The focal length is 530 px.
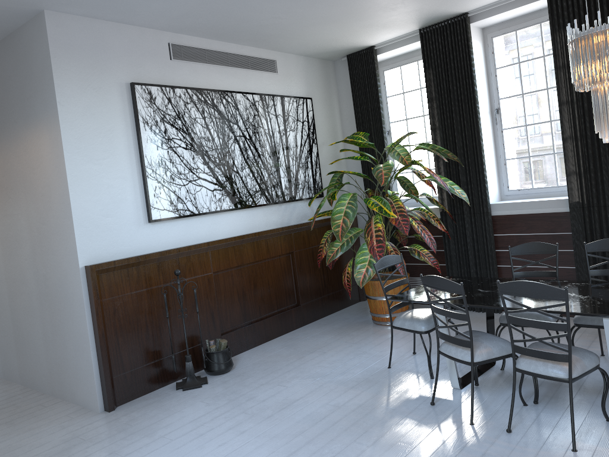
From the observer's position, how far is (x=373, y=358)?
486 centimetres

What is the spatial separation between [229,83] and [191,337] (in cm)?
268

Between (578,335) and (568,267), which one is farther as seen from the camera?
(568,267)

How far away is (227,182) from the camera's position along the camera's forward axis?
554cm

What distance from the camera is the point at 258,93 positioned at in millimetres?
5987

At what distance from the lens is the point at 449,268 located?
6.17 m

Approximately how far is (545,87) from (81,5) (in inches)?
181

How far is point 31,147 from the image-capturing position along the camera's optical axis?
4.63m

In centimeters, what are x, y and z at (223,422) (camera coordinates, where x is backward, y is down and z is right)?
(-386, 158, -59)

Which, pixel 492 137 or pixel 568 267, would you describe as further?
pixel 492 137

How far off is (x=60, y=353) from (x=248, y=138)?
281 cm

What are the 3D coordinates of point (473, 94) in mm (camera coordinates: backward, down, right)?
(-5760, -1235, 1843)

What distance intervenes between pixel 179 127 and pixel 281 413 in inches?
111

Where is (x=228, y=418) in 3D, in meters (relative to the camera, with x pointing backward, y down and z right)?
(-3.92, 1.57, -0.56)

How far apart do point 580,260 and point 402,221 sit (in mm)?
1770

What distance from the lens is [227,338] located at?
17.7ft

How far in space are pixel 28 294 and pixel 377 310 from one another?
140 inches

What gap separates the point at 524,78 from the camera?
18.9ft

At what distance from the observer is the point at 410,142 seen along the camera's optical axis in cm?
691

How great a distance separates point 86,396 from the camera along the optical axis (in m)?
4.46

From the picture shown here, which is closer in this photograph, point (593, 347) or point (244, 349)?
point (593, 347)

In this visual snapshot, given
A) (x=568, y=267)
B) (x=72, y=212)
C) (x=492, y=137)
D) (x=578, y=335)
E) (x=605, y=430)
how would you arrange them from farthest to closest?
(x=492, y=137), (x=568, y=267), (x=578, y=335), (x=72, y=212), (x=605, y=430)

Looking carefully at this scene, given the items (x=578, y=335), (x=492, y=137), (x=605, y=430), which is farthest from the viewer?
(x=492, y=137)
